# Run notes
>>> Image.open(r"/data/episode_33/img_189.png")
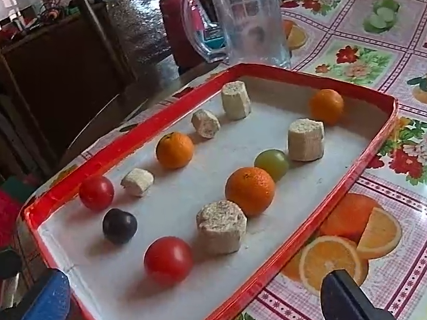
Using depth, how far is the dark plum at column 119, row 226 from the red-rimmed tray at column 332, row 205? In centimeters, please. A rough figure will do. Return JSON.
{"answer_cm": 15}
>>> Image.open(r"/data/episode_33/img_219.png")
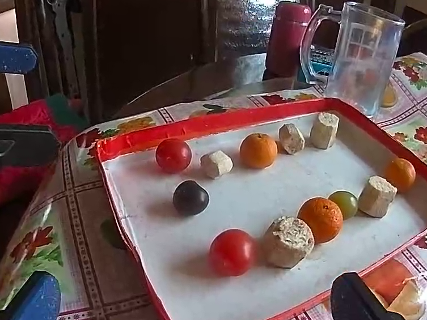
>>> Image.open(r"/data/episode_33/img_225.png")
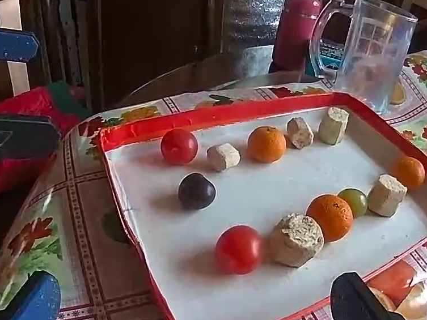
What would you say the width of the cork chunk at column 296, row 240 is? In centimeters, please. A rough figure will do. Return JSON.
{"answer_cm": 4}
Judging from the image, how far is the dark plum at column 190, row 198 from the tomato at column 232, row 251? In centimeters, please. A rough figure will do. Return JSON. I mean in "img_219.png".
{"answer_cm": 6}
